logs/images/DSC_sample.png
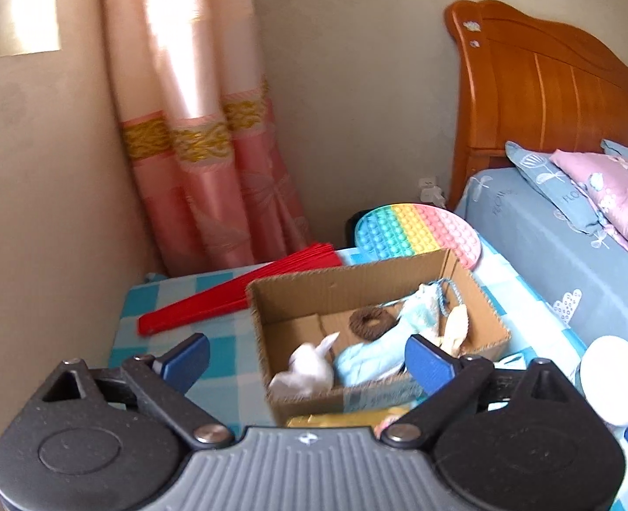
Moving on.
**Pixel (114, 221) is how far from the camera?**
412 millimeters.

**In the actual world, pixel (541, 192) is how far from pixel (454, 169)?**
340 millimeters.

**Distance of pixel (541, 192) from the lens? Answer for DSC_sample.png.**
845 millimeters.

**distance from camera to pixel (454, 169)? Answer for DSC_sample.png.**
1086 millimeters.

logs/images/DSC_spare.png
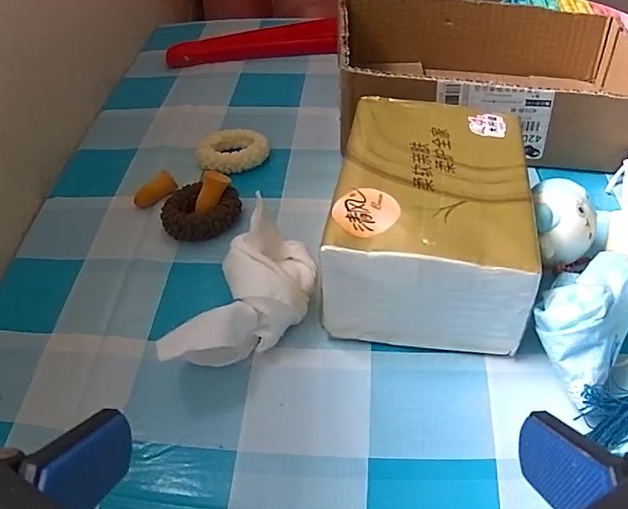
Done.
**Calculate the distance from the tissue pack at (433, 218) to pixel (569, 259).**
93 millimeters.

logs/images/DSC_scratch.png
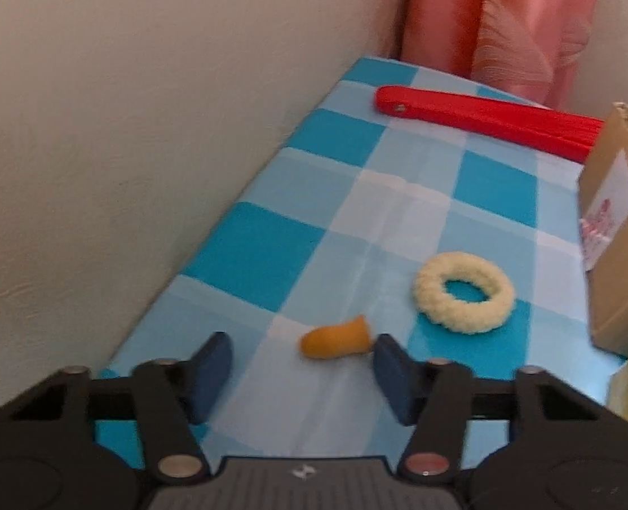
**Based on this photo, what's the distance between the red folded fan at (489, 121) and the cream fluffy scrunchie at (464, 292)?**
156 millimeters.

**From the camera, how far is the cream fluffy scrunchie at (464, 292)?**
190 millimeters.

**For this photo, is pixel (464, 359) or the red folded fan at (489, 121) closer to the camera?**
Pixel (464, 359).

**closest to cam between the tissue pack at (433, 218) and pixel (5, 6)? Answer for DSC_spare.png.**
The tissue pack at (433, 218).

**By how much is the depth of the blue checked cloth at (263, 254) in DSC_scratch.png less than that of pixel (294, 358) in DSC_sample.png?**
72 millimeters.

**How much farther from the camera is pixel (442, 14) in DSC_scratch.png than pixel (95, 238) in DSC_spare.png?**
73 millimeters.

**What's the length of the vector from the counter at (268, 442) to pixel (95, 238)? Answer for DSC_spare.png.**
177 millimeters.

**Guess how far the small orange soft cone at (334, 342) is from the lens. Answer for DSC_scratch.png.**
160 millimeters.

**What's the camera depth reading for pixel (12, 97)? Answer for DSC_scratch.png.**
81 millimeters.

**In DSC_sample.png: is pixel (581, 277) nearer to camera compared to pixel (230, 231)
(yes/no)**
No.

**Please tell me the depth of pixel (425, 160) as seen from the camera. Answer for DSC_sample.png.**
1162 millimeters.

